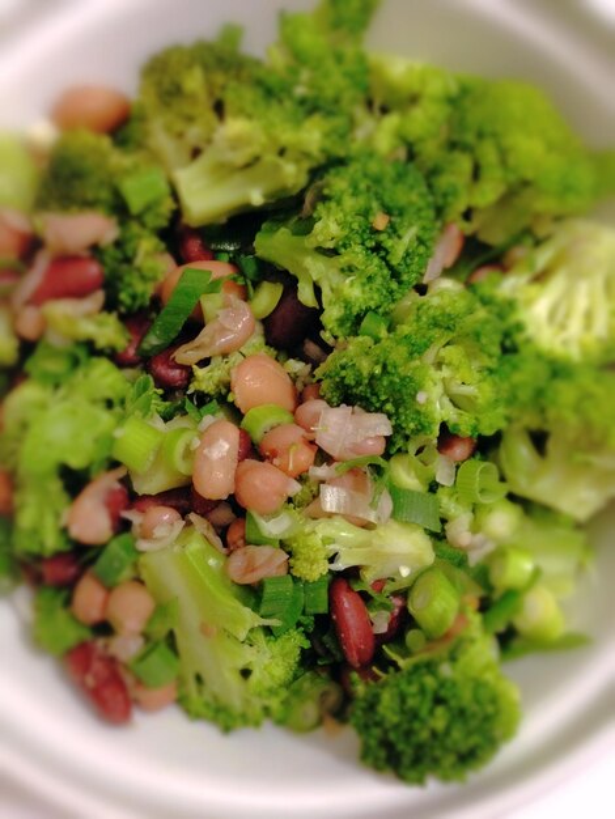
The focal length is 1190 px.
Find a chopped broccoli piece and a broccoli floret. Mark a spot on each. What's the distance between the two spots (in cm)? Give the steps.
Chopped broccoli piece: at (221, 636), depth ≈ 21.3 cm
Broccoli floret: at (484, 148), depth ≈ 21.0 cm
Offset across the image ≈ 9.9 cm
Depth offset = 21.3 - 21.0 = 0.3 cm
Straight-line distance = √(offset across the image² + depth offset²) = √(9.9² + 0.3²) = 9.9 cm
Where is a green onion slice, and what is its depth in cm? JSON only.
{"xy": [178, 309], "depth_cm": 20.6}
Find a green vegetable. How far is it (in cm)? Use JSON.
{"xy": [437, 711], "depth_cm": 20.4}
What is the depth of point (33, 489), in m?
0.195
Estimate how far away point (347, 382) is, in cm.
20.9
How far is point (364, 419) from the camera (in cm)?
21.1
